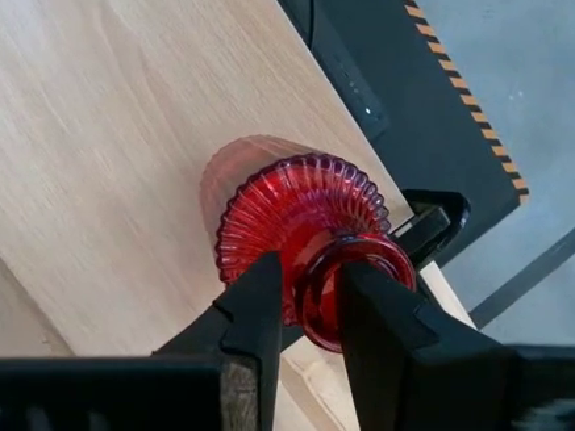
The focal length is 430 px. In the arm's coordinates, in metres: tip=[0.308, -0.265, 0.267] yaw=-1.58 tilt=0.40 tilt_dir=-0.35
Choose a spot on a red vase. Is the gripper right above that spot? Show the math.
Red vase: at (291, 200)
Where the gripper would land: (309, 267)
Gap right in the picture ≈ -0.003 m
Gap up in the picture ≈ 0.018 m
Picture right, in the arm's axes = (cos(yaw), sin(yaw)) = (cos(-1.58), sin(-1.58)) = (-0.009, -1.000)
Picture up, in the arm's axes = (-sin(yaw), cos(yaw)) = (1.000, -0.009)
Move = gap right × picture right + gap up × picture up = -0.003 × (-0.009, -1.000) + 0.018 × (1.000, -0.009) = (0.018, 0.003) m
Goal = tip + move = (0.308, -0.265) + (0.018, 0.003) = (0.326, -0.262) m
Length of the move = √(0.018² + 0.003²) = 0.018 m
Lined up (within 0.02 m)? 0.018 < 0.02, so yes
